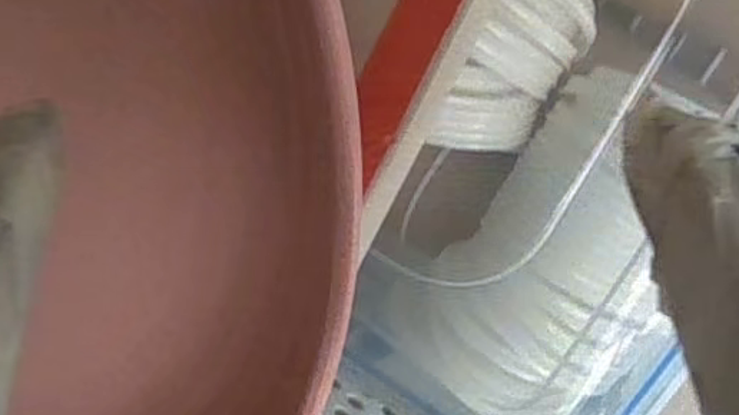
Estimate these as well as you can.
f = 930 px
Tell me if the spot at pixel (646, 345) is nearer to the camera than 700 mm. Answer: Yep.
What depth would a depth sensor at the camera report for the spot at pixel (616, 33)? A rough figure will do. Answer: 355 mm.
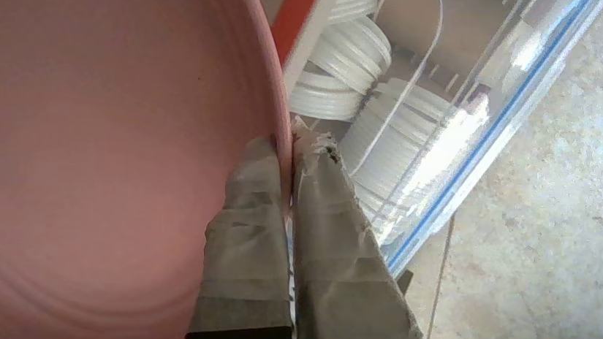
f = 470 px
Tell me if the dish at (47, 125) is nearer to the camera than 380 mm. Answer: Yep.
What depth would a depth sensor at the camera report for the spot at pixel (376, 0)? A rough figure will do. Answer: 364 mm.
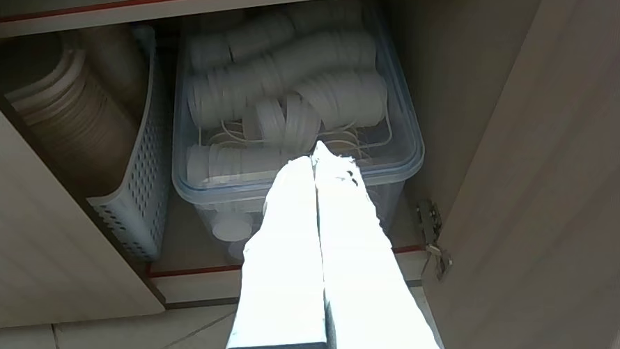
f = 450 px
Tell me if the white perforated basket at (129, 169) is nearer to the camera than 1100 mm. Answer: Yep.
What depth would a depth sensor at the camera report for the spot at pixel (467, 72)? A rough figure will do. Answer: 462 mm.
